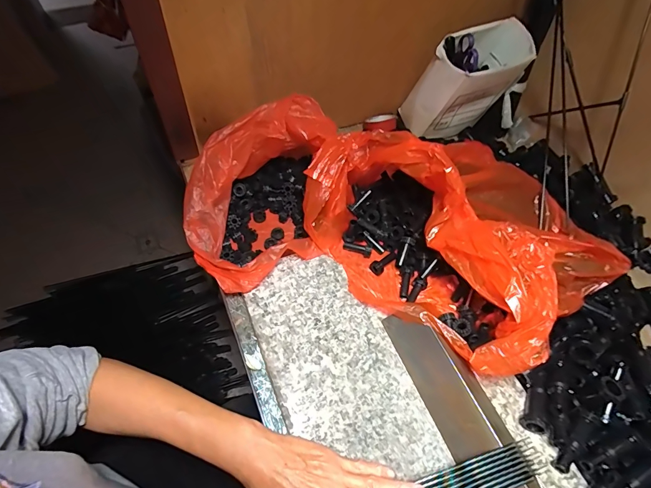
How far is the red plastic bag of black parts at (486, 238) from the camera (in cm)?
43.1
